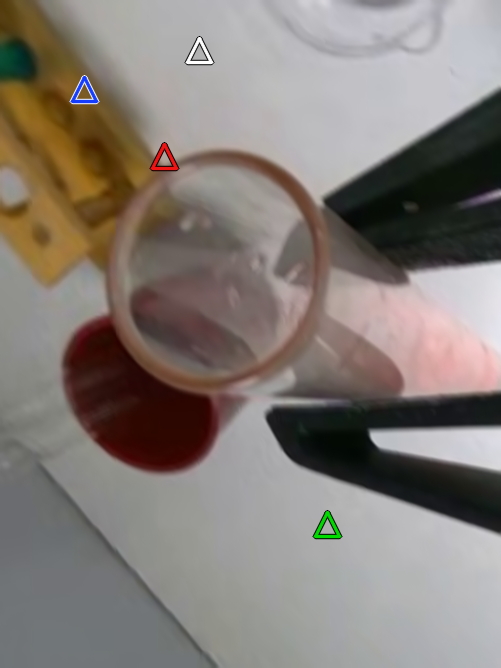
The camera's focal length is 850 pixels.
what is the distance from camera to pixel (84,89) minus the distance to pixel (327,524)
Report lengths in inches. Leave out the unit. -2.9
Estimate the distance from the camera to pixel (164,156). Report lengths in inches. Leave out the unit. 17.4
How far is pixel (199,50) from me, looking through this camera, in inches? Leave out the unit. 16.2
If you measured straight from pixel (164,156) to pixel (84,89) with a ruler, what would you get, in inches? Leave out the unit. 1.9
